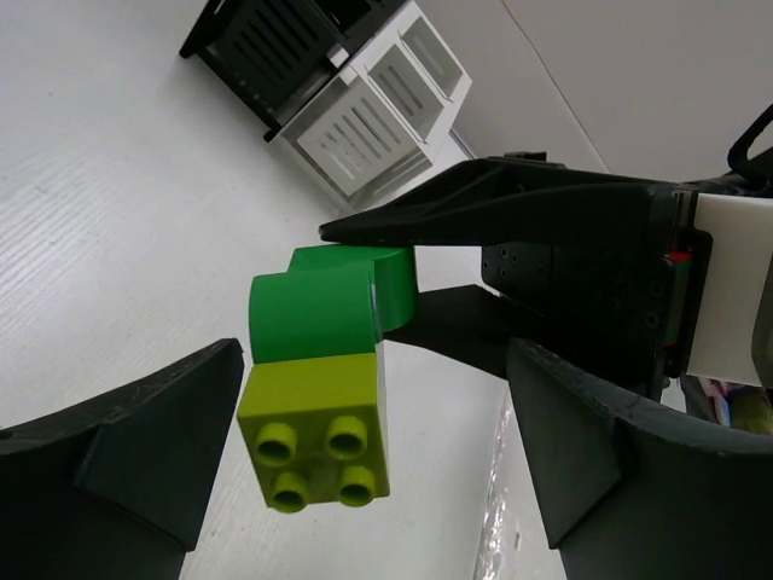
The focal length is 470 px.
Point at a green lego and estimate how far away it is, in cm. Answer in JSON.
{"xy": [312, 422], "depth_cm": 10.6}
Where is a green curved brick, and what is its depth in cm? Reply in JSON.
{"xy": [307, 313], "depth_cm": 12.0}
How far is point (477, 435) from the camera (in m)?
0.537
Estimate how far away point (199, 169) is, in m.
0.399
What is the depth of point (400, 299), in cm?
17.9
